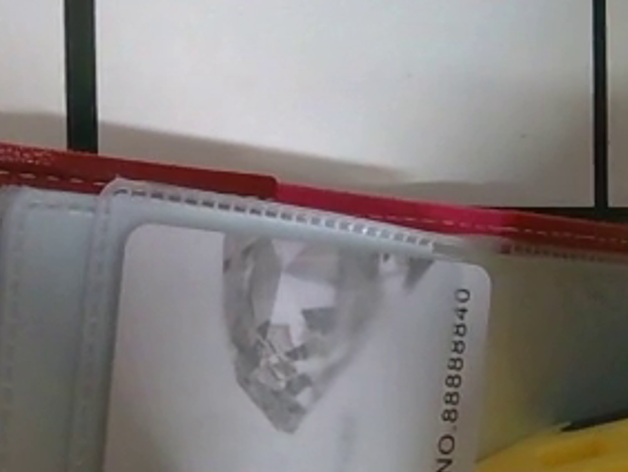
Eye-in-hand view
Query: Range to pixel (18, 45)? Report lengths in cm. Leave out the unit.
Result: 9.6
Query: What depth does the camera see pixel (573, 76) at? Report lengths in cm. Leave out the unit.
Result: 16.0
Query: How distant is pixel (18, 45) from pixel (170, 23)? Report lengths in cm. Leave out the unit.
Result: 2.0
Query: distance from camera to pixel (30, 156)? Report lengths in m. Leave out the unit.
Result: 0.091
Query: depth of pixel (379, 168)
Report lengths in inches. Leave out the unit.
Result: 5.2
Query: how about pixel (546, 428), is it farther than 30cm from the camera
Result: No.
